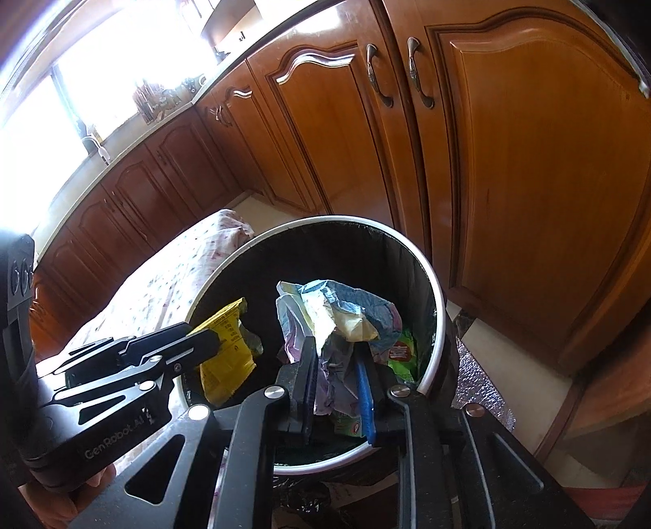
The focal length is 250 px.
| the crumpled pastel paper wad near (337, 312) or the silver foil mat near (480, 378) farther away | the silver foil mat |
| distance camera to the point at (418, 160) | 372 millimeters |
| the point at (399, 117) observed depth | 326 millimeters |
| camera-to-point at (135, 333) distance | 259 millimeters |
